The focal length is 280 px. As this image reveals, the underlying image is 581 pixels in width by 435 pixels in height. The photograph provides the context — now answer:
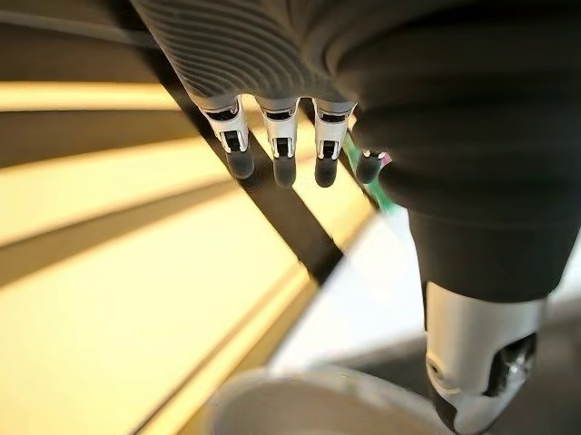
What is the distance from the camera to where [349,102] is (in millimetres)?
125

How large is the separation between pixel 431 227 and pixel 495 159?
19 millimetres

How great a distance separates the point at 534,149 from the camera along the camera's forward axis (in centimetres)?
4.8

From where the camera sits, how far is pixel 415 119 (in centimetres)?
5.4

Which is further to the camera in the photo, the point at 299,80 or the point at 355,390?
the point at 355,390

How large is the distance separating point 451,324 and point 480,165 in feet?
0.13

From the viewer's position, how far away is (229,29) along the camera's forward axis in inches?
2.58

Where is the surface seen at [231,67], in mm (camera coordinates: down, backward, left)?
(-47, -80, 18)

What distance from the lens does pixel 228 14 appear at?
6.2 cm

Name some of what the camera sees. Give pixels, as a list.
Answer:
- pale round plate (310, 403)

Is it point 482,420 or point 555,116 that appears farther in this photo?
point 482,420

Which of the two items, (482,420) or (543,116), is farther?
(482,420)

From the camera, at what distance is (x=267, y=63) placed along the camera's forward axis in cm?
7.5

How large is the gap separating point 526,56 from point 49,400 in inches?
19.62

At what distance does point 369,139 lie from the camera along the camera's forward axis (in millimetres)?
65

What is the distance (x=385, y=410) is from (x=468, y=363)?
0.13 metres

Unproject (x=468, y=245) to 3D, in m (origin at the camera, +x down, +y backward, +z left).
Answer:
(0.002, -0.061, -0.037)

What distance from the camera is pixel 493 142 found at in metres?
0.05
